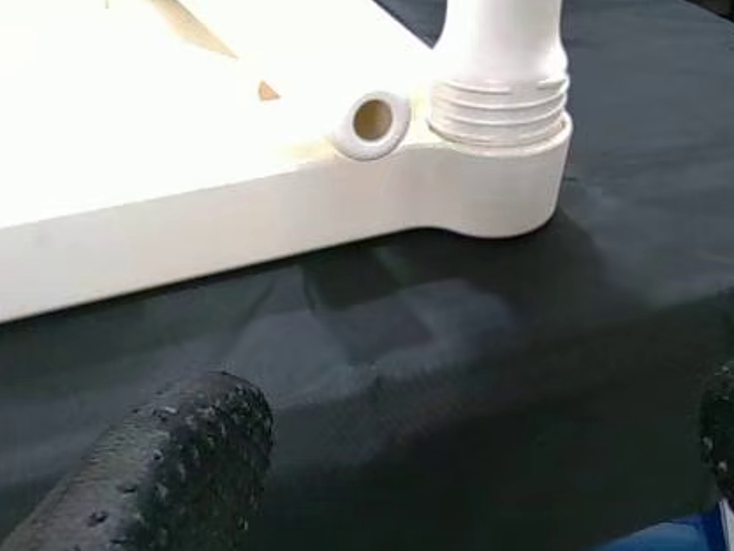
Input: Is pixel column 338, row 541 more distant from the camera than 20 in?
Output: No.
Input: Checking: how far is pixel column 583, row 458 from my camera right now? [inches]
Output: ~9.3 in.
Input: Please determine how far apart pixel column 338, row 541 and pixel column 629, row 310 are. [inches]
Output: ~4.7 in.
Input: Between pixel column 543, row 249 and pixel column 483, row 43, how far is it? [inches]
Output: ~2.9 in.
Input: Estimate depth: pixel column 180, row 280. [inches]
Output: ~10.0 in.
